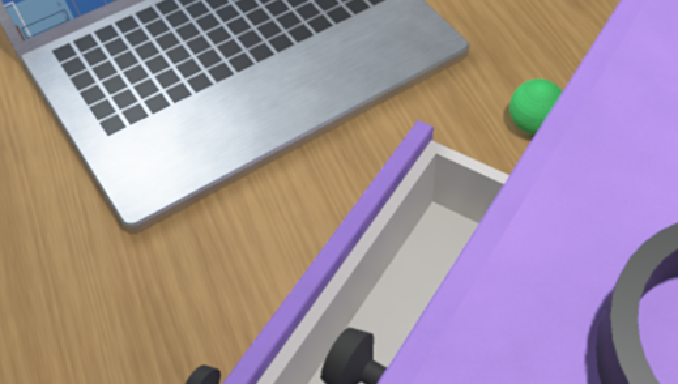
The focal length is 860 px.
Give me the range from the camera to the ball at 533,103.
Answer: Estimated at 631 mm.
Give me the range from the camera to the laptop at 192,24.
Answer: Estimated at 732 mm.
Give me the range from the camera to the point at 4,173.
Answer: Estimated at 665 mm.
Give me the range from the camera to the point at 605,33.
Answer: Estimated at 390 mm.
